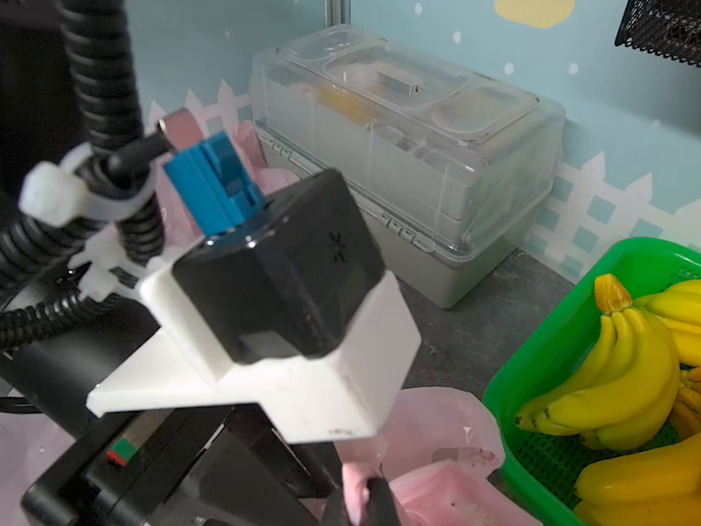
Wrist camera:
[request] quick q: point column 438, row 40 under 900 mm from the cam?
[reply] Yes
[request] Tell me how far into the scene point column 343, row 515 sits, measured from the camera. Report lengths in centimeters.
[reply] 8.1 cm
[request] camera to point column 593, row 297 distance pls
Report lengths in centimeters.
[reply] 47.1 cm
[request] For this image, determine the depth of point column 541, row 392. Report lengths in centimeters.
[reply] 46.0 cm
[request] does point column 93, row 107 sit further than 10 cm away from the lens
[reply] No
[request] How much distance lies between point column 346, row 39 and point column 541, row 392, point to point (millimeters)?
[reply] 533 mm
